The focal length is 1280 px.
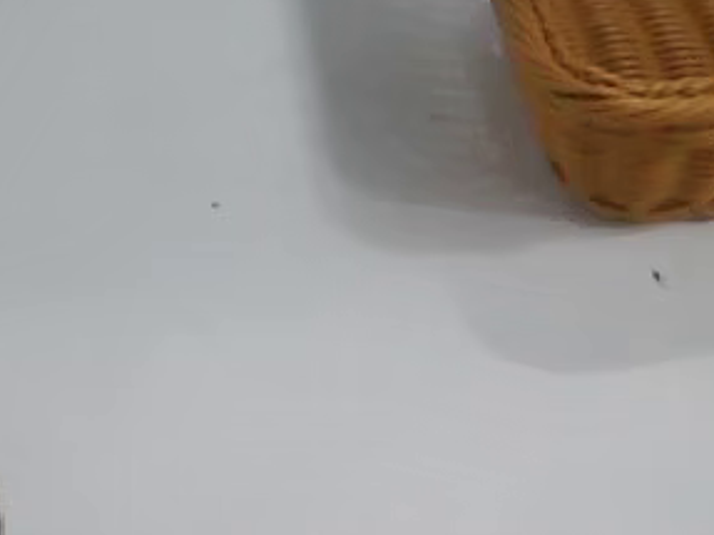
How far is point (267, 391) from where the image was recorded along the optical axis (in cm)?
39.2

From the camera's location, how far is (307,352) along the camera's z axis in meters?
0.401

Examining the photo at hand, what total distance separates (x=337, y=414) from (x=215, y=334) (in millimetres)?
48

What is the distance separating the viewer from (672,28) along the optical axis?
0.482m

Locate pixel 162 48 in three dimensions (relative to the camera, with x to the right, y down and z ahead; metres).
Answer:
(-0.073, -0.083, 0.490)

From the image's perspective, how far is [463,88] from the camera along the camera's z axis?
478mm

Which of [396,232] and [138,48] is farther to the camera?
[138,48]

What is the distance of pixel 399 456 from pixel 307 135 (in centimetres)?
13.7

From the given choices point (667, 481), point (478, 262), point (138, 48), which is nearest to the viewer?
point (667, 481)

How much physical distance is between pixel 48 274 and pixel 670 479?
0.674 ft

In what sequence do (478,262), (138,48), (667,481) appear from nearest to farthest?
(667,481) → (478,262) → (138,48)

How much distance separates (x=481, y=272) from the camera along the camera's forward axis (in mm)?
421

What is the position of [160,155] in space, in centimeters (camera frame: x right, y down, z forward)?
(-6.9, -3.9, 45.4)

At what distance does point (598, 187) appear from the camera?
16.25 inches

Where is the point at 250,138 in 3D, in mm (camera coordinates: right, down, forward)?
(-38, -46, 460)

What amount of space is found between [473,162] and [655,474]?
0.133 m

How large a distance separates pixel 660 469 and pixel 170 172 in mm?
194

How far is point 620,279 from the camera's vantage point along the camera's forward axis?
1.371 feet

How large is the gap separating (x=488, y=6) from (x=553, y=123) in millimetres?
133

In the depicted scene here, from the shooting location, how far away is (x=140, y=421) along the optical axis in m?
0.385

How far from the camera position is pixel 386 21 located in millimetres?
503

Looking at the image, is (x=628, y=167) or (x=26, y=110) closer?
(x=628, y=167)

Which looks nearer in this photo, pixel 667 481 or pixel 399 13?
pixel 667 481
